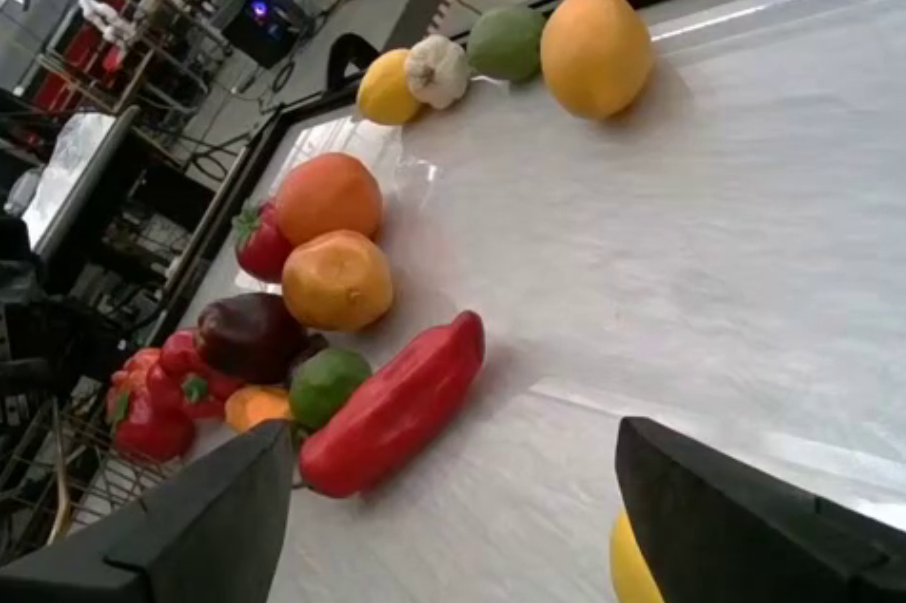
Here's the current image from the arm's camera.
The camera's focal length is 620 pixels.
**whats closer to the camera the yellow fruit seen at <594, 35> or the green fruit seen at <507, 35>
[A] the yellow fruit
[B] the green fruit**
A

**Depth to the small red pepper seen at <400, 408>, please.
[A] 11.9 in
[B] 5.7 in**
A

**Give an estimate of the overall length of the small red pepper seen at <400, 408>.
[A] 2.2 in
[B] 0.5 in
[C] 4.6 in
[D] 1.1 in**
C

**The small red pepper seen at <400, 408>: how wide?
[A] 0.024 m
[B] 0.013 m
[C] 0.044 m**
C

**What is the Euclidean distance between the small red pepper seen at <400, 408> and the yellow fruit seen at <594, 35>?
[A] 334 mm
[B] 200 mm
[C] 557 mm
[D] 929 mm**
B

